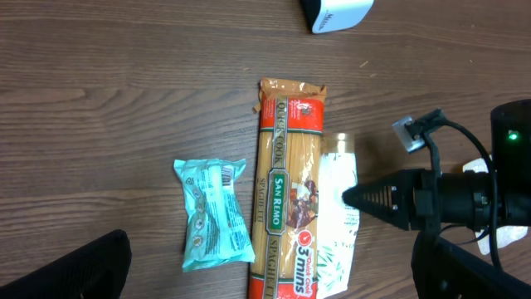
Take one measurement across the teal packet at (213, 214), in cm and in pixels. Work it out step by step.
True span ≈ 12.3 cm
Endpoints: (209, 160), (218, 265)
Span in the image = √((218 - 209)² + (265 - 160)²) = 105 px
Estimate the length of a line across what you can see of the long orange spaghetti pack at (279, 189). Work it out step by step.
True span ≈ 7.8 cm
Endpoints: (255, 188), (318, 191)
Span in the image = √((318 - 255)² + (191 - 188)²) = 63 px
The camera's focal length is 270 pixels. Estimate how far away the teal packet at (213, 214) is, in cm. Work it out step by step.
Distance = focal length × true span / span in the image = 270 × 12.3 / 105 = 31.6 cm
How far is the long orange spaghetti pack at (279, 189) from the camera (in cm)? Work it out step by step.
Distance = focal length × true span / span in the image = 270 × 7.8 / 63 = 33.4 cm
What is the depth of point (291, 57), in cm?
39.7
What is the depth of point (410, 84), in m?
0.45
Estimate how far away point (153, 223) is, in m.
0.32
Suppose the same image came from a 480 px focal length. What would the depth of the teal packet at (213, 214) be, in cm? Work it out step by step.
Distance = focal length × true span / span in the image = 480 × 12.3 / 105 = 56.2 cm
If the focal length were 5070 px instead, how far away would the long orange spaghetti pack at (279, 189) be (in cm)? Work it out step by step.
Distance = focal length × true span / span in the image = 5070 × 7.8 / 63 = 627.7 cm
